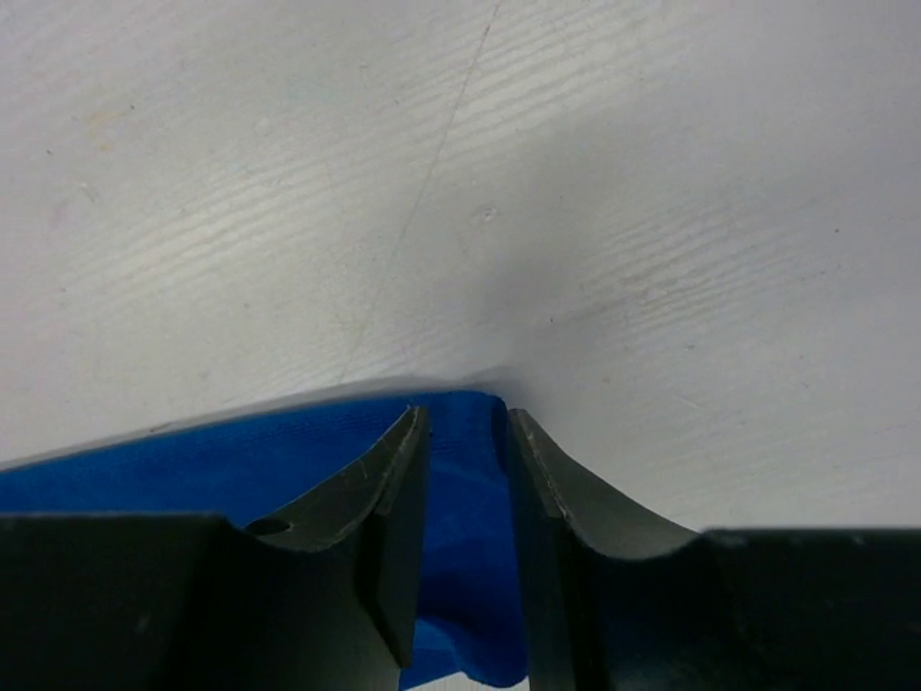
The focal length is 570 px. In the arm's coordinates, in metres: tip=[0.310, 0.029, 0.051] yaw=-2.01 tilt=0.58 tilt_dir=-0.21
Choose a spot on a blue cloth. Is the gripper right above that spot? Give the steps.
Blue cloth: at (238, 468)
Where the gripper would land: (486, 369)
Gap right in the image ≈ -0.092 m
Gap up in the image ≈ -0.042 m
Image right, in the arm's axes = (cos(yaw), sin(yaw)) = (cos(-2.01), sin(-2.01)) = (-0.425, -0.905)
Image up, in the arm's axes = (-sin(yaw), cos(yaw)) = (0.905, -0.425)
Move = gap right × image right + gap up × image up = -0.092 × (-0.425, -0.905) + (-0.042) × (0.905, -0.425) = (0.001, 0.101) m
Target = tip + move = (0.310, 0.029) + (0.001, 0.101) = (0.311, 0.130) m
Length of the move = √(0.001² + 0.101²) = 0.101 m
Lined up (within 0.02 m)? 0.101 ≥ 0.02, so no
